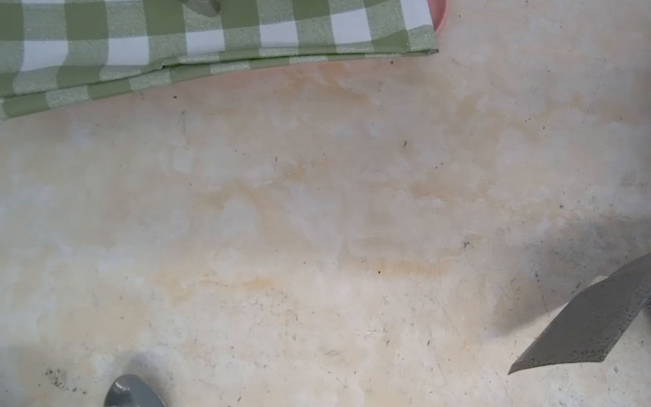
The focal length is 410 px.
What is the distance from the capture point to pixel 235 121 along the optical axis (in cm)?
29.2

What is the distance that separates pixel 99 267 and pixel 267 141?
0.126 metres

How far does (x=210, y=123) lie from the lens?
29.3cm

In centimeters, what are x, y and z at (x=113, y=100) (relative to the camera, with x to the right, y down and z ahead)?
(-13.1, -5.7, 29.9)

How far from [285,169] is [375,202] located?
62mm

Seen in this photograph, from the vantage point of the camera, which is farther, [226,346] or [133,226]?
[133,226]

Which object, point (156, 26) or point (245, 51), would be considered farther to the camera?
point (156, 26)

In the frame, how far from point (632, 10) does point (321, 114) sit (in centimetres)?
23.9

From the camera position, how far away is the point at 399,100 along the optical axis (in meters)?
0.291

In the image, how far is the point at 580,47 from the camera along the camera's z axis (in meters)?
0.295

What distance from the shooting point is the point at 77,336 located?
261mm

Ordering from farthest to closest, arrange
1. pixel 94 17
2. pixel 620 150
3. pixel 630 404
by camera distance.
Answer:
1. pixel 94 17
2. pixel 620 150
3. pixel 630 404

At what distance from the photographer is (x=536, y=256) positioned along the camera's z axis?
257mm

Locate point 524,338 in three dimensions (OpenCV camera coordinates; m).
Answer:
(0.130, 0.081, 0.243)

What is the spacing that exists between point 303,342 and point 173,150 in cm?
14.2

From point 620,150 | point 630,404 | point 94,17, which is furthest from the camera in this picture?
point 94,17

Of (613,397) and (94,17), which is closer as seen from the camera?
(613,397)

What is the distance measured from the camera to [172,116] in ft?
0.969

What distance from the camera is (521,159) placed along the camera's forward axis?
27.5cm

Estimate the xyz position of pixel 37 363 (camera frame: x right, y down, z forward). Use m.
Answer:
(-0.169, 0.091, 0.258)

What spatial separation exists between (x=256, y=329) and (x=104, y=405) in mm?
90

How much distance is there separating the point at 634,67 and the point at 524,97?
3.40 inches

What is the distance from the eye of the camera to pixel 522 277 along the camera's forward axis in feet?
0.833
